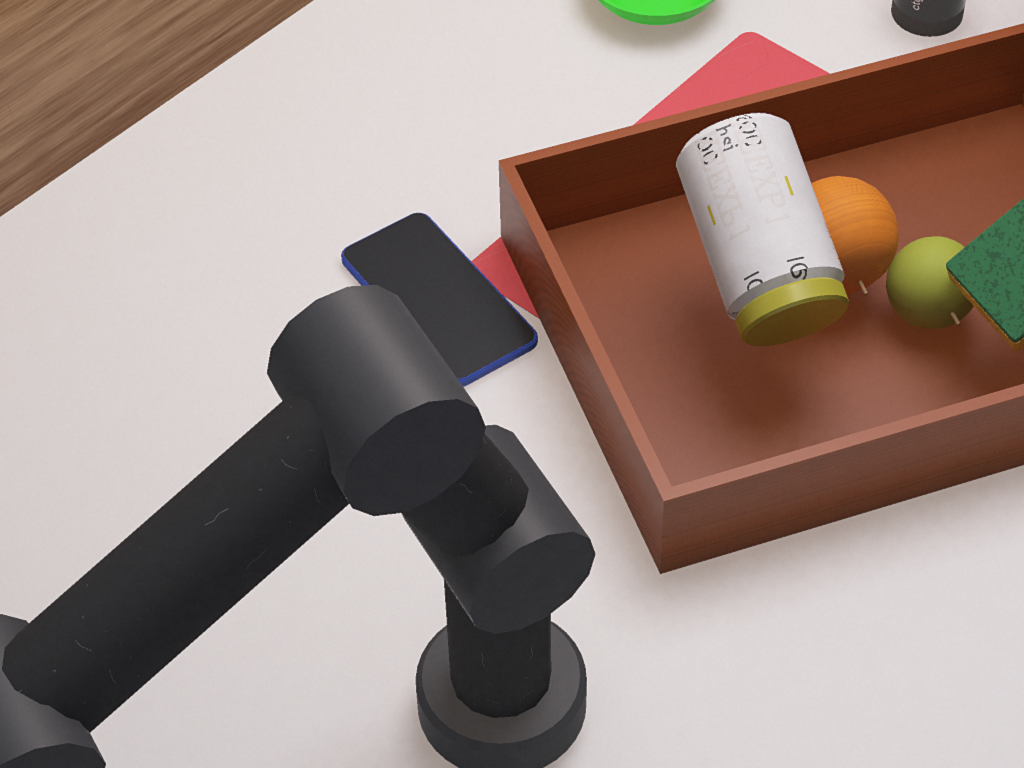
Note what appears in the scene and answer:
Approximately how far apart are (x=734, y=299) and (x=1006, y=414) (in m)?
0.181

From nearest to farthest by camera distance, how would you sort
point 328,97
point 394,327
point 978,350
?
point 394,327 → point 978,350 → point 328,97

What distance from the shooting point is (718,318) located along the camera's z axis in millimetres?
1631

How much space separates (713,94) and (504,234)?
0.689 ft

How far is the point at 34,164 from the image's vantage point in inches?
74.94

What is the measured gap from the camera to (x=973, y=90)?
1.726 metres

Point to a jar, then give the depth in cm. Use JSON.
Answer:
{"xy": [762, 229], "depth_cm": 150.9}

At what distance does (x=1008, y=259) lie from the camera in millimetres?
1540

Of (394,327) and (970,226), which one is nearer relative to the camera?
(394,327)

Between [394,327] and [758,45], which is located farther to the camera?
[758,45]

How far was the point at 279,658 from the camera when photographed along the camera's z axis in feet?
4.825

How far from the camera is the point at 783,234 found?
1507mm

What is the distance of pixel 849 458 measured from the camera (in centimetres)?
147.9

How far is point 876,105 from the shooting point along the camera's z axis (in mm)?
1702

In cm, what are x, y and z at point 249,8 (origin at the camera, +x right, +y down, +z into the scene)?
(-21.4, -30.6, 200.0)

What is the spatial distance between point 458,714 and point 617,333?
330 millimetres

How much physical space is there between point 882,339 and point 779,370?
0.074m

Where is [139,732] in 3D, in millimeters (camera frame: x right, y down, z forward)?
(-219, 205, 1440)
